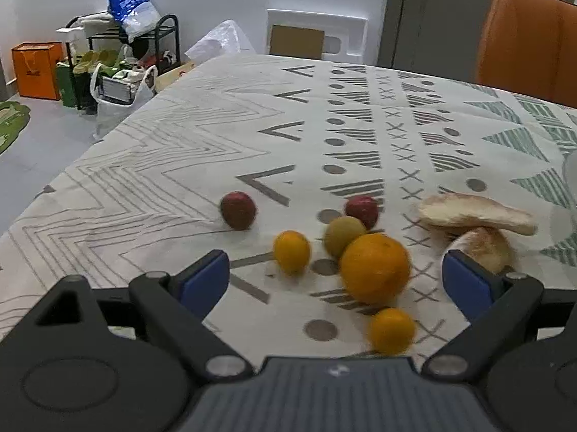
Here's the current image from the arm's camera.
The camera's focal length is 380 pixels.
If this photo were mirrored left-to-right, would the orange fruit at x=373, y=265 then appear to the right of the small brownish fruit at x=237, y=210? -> no
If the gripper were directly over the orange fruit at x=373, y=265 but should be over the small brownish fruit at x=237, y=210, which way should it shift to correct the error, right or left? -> left
